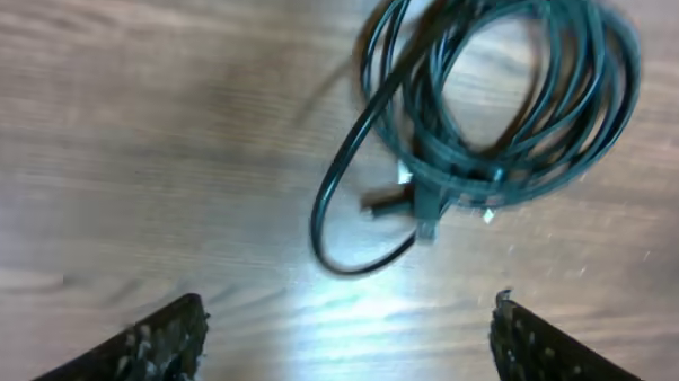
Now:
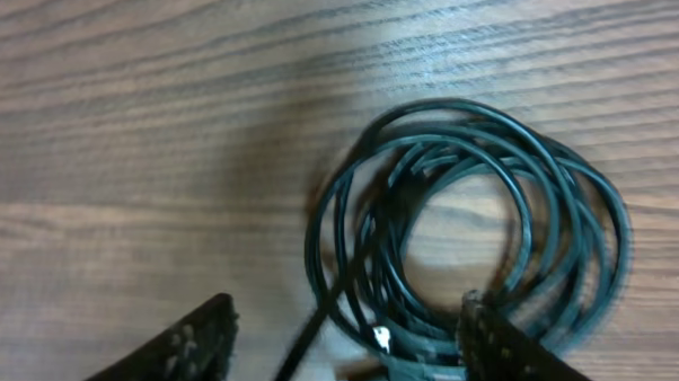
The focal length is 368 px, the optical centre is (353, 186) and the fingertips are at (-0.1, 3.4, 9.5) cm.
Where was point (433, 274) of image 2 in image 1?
[463, 112]
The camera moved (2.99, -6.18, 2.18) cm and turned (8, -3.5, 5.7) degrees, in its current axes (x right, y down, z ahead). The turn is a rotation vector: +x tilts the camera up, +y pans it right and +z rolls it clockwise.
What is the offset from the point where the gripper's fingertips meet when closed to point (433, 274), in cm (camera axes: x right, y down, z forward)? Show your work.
In image 1: (463, 112)
Lens distortion: small
With the camera's turn undone = (463, 112) rotated by (-8, 3.5, -5.7) degrees = (480, 152)
Disparity in y = 152 − 274 = -122 px
Pixels from centre = 152 − 186 = -34 px
Depth = (focal length × move down − pixels from centre × move ahead) ÷ disparity = (368 × (-6.18) − (-34) × 2.18) ÷ (-122) = (-2274.24 − (-74.12)) ÷ (-122) = -2200.12 ÷ (-122) = 18.0 cm
Right of the camera = (x − centre x) × depth ÷ focal length = (433 − 353) × 18.0 ÷ 368 = 3.9 cm
Down from the camera = (y − centre y) × depth ÷ focal length = (274 − 186) × 18.0 ÷ 368 = 4.3 cm
From the fingertips = (right, down, depth) − fingertips = (3.9, 4.3, 18.0) − (-0.1, 3.4, 9.5) = (4.0, 0.9, 8.5) cm
Would the fingertips close on that exact spot? no
